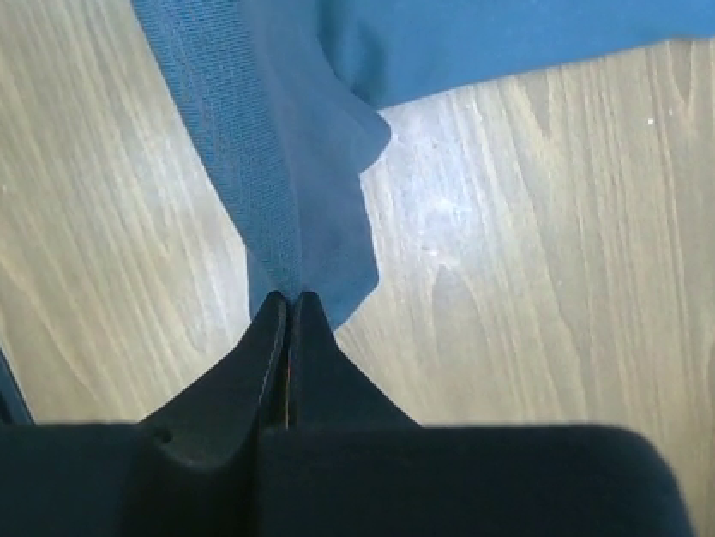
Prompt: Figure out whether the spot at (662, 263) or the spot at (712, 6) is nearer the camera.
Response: Pretty sure it's the spot at (712, 6).

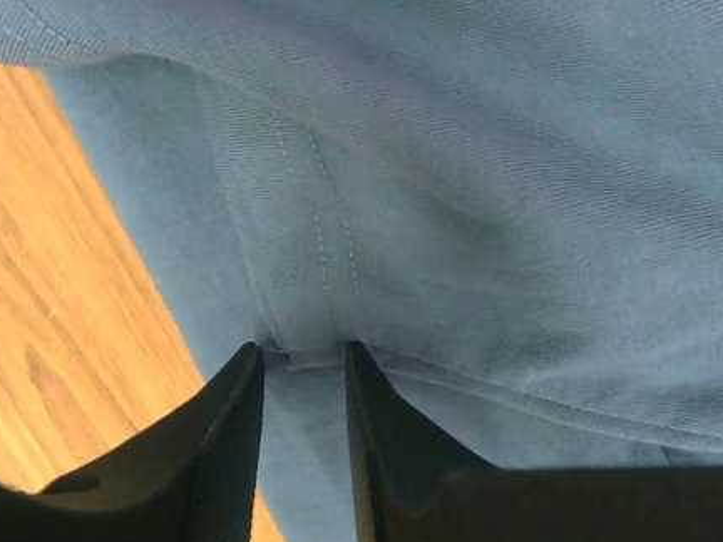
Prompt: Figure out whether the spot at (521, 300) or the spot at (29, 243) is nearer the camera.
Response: Pretty sure it's the spot at (521, 300).

